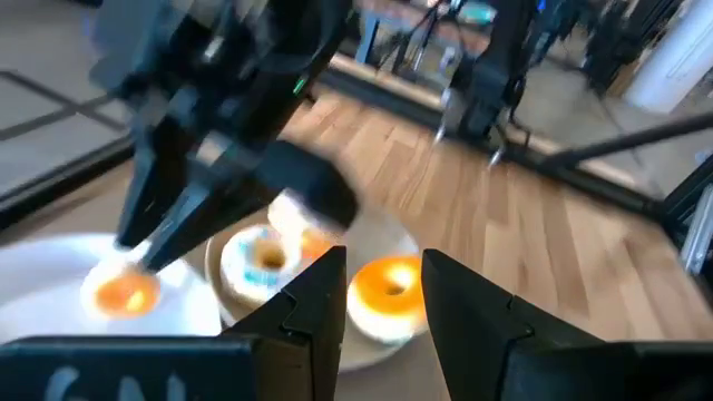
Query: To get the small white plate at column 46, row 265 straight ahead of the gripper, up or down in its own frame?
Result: It's down.
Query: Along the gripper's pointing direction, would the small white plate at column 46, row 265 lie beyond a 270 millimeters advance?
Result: No
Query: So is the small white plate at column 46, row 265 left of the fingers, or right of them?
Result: The answer is left.
